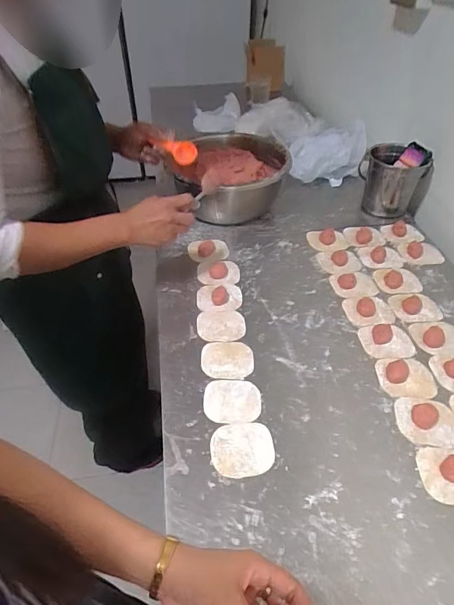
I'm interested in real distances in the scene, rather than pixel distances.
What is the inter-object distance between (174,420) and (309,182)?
0.746 m

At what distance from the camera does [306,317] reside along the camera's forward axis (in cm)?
71.8

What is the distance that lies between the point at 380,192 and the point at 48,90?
2.270ft

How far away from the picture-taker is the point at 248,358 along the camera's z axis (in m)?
0.650

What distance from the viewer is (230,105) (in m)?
1.240

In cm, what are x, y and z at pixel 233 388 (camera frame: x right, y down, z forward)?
(1.0, 13.1, 60.6)

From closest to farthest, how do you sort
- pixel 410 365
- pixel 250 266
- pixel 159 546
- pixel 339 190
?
1. pixel 159 546
2. pixel 410 365
3. pixel 250 266
4. pixel 339 190

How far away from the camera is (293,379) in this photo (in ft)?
2.048

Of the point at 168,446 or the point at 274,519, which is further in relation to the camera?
the point at 168,446

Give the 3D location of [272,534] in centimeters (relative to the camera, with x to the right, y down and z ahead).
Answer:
(5.3, 26.9, 46.5)

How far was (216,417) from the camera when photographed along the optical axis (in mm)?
573

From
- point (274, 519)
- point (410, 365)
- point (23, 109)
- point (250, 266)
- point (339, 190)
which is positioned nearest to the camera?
point (274, 519)

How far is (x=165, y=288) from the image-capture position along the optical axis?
773 mm

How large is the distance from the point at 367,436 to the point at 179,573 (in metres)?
0.323

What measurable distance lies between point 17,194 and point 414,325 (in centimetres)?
67.6

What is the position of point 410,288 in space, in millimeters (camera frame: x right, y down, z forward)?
(348, -27, 762)

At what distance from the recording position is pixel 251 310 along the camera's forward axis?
72.8 centimetres

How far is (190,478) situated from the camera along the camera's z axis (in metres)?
0.511

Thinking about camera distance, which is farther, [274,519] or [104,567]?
[274,519]

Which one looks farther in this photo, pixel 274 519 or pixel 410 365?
pixel 410 365

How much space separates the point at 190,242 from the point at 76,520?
624 millimetres

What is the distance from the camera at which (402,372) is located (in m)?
0.625

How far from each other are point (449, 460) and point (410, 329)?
241 mm
